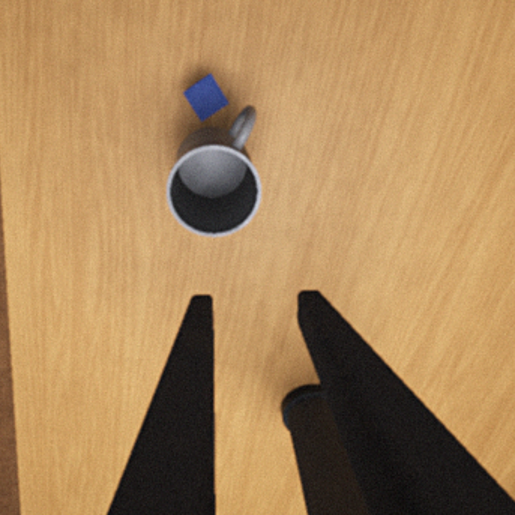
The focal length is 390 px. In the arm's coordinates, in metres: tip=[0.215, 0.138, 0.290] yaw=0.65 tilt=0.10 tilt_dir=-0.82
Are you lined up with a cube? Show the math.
Cube: at (206, 96)
Going straight down, the gripper lands at: (219, 131)
Error right in the image ≈ -0.012 m
Error up in the image ≈ 0.038 m
Image right, in the arm's axes = (cos(yaw), sin(yaw)) = (cos(0.65), sin(0.65)) = (0.796, 0.605)
Image up, in the arm's axes = (-sin(yaw), cos(yaw)) = (-0.605, 0.796)
Move = error right * image right + error up * image up = -0.012 * (0.796, 0.605) + 0.038 * (-0.605, 0.796) = (-0.033, 0.023) m
New position = tip + move = (0.215, 0.138) + (-0.033, 0.023) = (0.182, 0.161) m
Distance to move = sqrt((-0.033)^2 + 0.023^2) = 0.040 m
Lined up (within 0.02 m)? 0.040 >= 0.02, so no
